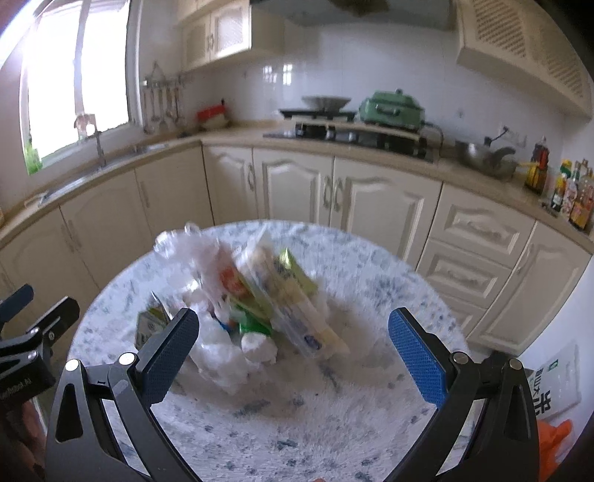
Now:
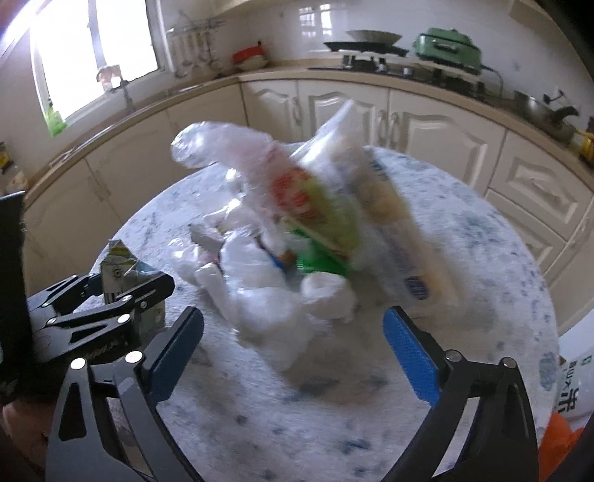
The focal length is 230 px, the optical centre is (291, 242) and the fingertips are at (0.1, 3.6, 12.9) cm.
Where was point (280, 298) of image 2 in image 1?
[226, 349]
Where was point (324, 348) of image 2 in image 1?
[258, 381]
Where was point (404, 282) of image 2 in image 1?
[303, 339]
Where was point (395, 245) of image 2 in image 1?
[294, 318]
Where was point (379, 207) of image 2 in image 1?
[282, 295]
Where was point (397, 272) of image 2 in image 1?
[297, 333]
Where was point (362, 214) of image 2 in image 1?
[271, 300]
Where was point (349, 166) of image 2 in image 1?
[262, 272]
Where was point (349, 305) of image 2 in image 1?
[273, 353]
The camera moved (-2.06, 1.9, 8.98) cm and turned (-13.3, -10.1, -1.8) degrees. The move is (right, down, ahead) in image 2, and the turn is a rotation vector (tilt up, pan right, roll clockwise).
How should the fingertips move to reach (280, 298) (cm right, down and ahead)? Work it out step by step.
Match in image 1: (226, 349)
Lens distortion: too large to triangulate
Estimated depth ≈ 13.0 cm
Right of the camera = (x - centre x) * depth / focal length = (280 - 291) * 13.0 / 230 = -0.6 cm
Down from the camera = (y - centre y) * depth / focal length = (298 - 242) * 13.0 / 230 = 3.2 cm
From the fingertips = (right, down, depth) - fingertips = (-0.6, 3.2, 13.0) - (0.1, 3.6, 12.9) = (-0.7, -0.4, 0.1) cm
Between the fingers? yes
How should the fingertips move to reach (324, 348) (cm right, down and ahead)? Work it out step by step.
Match in image 1: (258, 381)
Lens distortion: too large to triangulate
Estimated depth ≈ 14.6 cm
Right of the camera ≈ 2.3 cm
Down from the camera ≈ 7.4 cm
From the fingertips = (right, down, depth) - fingertips = (2.3, 7.4, 14.6) - (0.1, 3.6, 12.9) = (2.2, 3.8, 1.7) cm
Between the fingers? no
